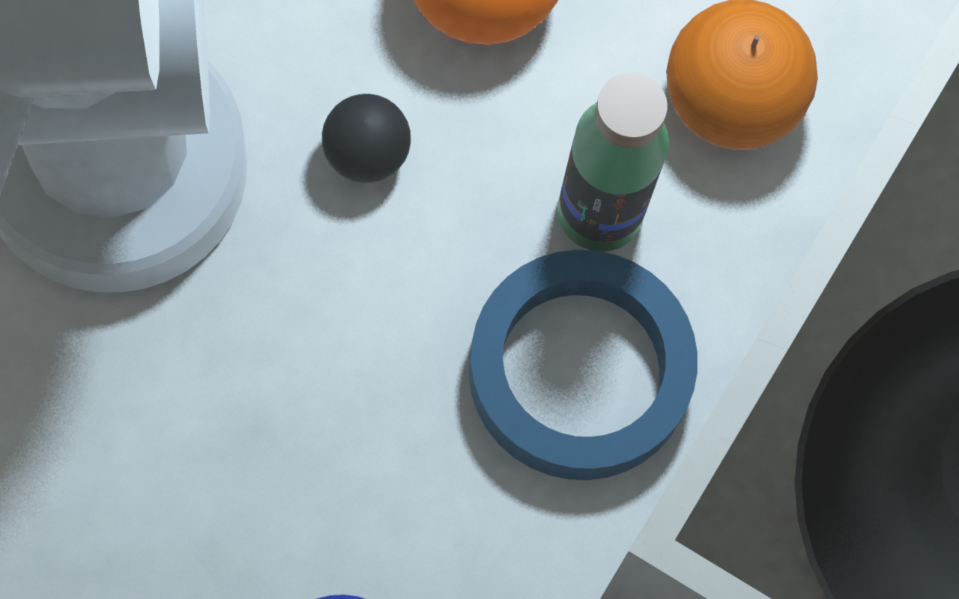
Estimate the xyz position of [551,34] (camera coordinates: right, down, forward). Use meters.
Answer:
(0.036, -0.132, 1.102)

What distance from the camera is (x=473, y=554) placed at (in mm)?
1021

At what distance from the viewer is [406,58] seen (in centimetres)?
109.4

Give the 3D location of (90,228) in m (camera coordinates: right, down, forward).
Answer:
(-0.180, -0.033, 1.022)

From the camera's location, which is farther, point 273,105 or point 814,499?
point 273,105

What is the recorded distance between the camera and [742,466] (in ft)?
3.402

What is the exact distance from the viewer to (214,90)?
3.433ft

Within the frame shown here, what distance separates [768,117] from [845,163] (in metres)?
0.070

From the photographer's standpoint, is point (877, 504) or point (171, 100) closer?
point (171, 100)

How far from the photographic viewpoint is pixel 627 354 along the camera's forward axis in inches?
41.49

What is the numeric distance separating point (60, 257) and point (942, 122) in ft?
1.427

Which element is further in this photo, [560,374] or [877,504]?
[560,374]

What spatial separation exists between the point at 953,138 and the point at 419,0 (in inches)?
10.74

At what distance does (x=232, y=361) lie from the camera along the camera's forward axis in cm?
104.3

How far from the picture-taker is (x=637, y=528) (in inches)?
40.49

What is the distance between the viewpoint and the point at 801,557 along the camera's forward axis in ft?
3.364

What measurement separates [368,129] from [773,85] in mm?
191
